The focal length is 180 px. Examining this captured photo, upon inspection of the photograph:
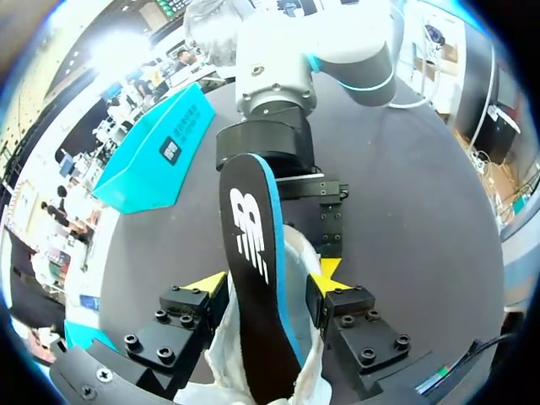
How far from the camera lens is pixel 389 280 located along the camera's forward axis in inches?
6.44

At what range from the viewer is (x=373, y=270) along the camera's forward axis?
0.18m

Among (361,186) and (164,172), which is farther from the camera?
(164,172)

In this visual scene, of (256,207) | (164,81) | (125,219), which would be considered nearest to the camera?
(256,207)

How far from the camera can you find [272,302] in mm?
93

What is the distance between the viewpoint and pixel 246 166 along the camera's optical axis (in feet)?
0.33

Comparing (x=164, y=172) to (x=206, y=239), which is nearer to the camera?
(x=206, y=239)

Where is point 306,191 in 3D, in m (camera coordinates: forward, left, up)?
(0.158, -0.035, 0.013)

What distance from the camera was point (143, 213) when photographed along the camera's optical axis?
395 millimetres

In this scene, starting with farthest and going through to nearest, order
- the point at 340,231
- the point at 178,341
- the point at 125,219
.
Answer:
1. the point at 125,219
2. the point at 340,231
3. the point at 178,341

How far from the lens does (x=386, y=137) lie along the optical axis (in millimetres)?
261

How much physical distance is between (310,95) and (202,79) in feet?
8.64

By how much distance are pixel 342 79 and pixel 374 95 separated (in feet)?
0.18

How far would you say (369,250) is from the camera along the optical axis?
191 millimetres

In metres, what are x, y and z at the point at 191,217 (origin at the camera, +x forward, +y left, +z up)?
(0.321, 0.148, -0.020)

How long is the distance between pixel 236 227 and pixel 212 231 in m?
0.19

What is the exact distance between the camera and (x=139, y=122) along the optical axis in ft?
1.65

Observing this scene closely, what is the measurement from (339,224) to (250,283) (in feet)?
0.32

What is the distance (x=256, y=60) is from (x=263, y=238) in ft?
0.60

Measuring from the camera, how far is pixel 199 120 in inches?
17.68

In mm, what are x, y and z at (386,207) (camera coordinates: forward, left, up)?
(208, -163, 0)

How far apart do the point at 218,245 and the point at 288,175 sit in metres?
0.17
